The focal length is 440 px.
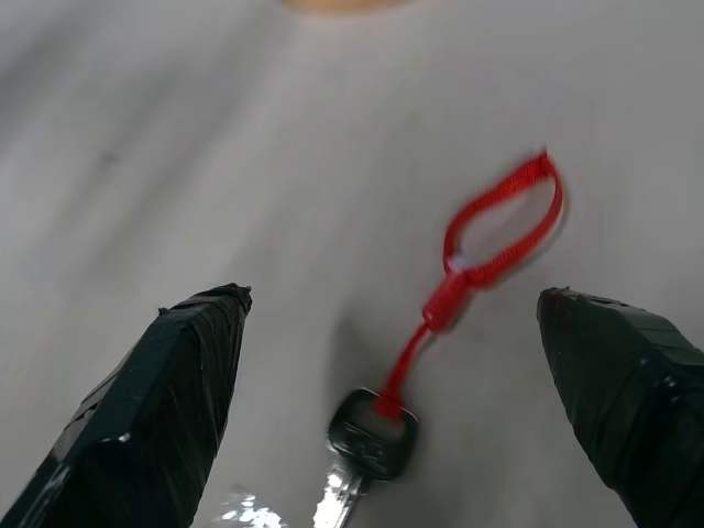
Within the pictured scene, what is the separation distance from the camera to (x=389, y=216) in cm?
14.5

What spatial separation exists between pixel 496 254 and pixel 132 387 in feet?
0.34

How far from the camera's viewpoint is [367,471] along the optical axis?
0.11 m

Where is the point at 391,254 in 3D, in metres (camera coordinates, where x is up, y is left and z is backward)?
(0.003, -0.014, -0.138)

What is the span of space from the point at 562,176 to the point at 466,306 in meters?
0.05

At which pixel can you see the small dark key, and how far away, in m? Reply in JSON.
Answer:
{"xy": [359, 444], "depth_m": 0.111}

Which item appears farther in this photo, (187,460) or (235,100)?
(235,100)

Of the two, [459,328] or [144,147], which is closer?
[459,328]

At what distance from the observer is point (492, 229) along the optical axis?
13.3cm

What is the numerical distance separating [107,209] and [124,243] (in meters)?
0.02

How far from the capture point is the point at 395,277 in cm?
13.4

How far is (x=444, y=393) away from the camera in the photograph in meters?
0.11

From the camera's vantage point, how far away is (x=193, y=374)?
0.229 feet

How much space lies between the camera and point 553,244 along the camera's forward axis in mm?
126

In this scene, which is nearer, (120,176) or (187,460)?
(187,460)

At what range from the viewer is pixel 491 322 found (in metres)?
0.12

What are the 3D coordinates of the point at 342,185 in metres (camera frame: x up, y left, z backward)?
(0.028, 0.001, -0.156)

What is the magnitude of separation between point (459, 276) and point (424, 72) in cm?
9.3
